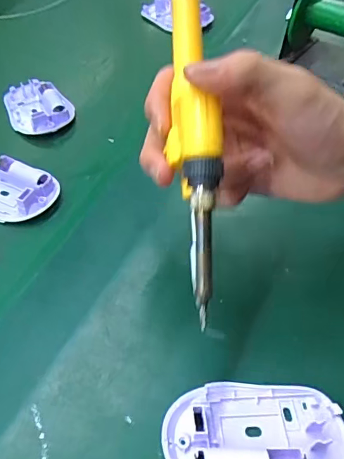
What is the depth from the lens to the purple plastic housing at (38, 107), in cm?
45.8
